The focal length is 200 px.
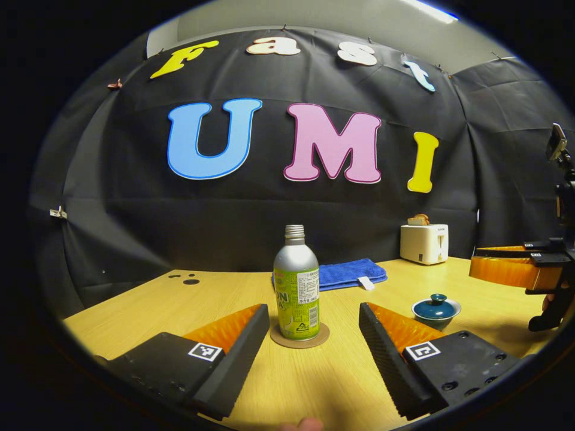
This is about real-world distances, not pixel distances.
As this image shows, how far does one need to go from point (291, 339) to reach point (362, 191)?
56.7 centimetres

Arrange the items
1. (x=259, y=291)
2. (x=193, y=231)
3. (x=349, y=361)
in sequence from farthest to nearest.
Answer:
(x=193, y=231) → (x=259, y=291) → (x=349, y=361)

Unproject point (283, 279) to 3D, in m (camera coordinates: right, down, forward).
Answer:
(-0.007, 0.091, 0.232)

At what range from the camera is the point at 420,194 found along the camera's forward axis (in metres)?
0.683

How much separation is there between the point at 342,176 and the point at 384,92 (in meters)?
0.514

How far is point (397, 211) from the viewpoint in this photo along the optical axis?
0.669 meters

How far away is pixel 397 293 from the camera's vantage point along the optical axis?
36.8 cm

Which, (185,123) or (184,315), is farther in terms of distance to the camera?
(185,123)

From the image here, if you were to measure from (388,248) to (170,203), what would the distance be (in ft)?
2.697

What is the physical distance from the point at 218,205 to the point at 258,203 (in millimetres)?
125

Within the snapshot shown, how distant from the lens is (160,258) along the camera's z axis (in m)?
0.571

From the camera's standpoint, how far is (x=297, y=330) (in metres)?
0.225

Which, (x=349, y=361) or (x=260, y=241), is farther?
(x=260, y=241)

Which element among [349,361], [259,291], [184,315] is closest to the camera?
[349,361]

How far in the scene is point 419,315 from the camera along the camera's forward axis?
18.6 centimetres

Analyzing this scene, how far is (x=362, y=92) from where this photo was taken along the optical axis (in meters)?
0.587

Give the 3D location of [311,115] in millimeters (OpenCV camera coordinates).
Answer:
(68, -383, 573)

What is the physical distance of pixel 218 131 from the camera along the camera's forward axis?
0.546 m

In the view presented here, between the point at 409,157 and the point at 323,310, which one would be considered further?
the point at 409,157

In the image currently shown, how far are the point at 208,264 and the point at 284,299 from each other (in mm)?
455

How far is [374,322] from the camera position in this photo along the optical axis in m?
0.098

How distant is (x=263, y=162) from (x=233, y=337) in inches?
21.86

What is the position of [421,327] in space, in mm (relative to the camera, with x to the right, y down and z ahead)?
(79, 79, 77)
